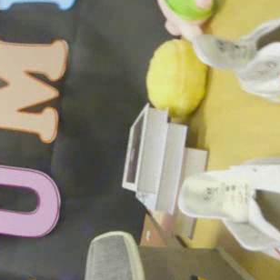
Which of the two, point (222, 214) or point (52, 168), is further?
point (52, 168)

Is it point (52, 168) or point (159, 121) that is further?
point (52, 168)

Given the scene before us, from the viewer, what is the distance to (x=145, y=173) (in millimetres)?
531

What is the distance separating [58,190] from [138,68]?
1.787 feet

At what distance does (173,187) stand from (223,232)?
0.144 meters

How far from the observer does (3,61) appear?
92.7cm

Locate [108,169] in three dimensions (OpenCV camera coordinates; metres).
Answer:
(-0.105, 0.113, 0.991)

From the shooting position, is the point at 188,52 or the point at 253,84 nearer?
the point at 253,84

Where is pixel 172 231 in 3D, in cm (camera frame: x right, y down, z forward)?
(6.2, 19.3, 52.7)

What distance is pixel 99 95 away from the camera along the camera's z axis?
3.189ft

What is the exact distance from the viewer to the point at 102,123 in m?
0.980

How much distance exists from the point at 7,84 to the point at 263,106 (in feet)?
2.795

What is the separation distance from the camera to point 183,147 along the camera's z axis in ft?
1.753

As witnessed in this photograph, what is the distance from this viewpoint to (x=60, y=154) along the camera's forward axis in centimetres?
97.4

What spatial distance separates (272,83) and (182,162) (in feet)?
0.928

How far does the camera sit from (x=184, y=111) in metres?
0.582

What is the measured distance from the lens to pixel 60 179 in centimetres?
98.0

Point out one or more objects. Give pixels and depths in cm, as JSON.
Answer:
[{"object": "yellow toy", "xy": [176, 78], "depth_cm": 55.8}]
